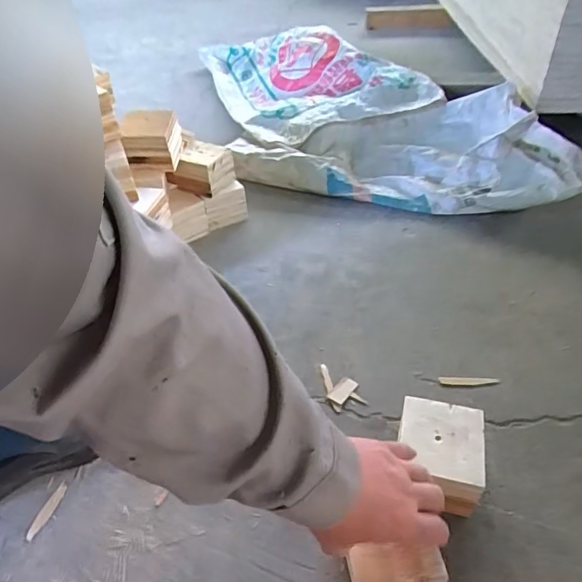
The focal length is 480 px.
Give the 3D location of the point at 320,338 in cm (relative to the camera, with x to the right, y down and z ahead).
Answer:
(4.7, 7.7, 76.6)

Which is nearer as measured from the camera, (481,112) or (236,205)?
(236,205)

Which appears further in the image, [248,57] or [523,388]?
[248,57]

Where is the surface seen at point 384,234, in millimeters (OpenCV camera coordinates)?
(201, -120, 1017)

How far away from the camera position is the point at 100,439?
31.3 centimetres

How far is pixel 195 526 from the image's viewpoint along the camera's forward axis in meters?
0.547

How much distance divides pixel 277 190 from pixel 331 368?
57.8cm

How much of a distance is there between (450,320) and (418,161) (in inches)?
23.84

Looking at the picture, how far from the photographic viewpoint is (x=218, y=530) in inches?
21.39

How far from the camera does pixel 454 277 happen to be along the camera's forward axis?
901 millimetres

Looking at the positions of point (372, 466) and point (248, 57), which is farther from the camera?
point (248, 57)

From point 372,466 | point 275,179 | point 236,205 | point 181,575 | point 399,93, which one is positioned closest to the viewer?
point 372,466

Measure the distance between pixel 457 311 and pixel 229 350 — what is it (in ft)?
2.008

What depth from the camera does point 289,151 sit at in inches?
48.46

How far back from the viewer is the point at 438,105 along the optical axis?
1430mm

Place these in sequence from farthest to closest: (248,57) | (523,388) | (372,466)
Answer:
(248,57), (523,388), (372,466)

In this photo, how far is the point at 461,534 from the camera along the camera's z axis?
0.543 m

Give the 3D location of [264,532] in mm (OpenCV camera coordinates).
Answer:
(-30, 274, 539)

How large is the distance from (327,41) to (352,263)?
128.1cm

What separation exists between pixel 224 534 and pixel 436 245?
2.281ft

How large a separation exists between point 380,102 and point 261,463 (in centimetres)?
132.6

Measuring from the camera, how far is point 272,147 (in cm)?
124.9

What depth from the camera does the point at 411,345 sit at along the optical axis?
29.98 inches
